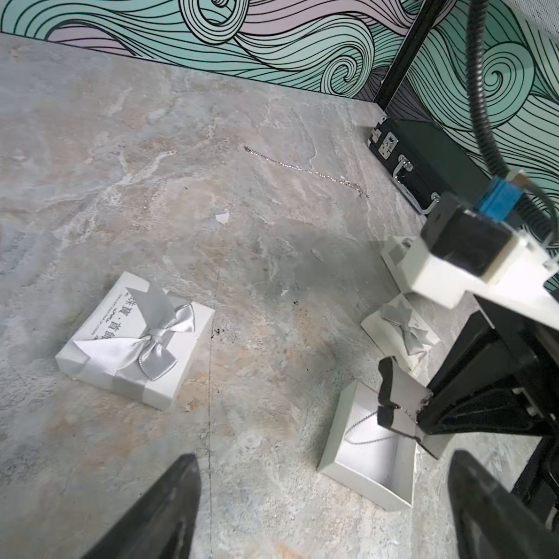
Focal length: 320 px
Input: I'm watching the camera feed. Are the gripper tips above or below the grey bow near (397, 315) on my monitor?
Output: Below.
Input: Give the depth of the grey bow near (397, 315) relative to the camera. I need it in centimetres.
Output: 36.3 centimetres.
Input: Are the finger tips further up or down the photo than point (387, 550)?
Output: Up.
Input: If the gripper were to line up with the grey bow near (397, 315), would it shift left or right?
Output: Right.
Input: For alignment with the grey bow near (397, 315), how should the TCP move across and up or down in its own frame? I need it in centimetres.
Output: 8.4 centimetres right, 10.7 centimetres down.
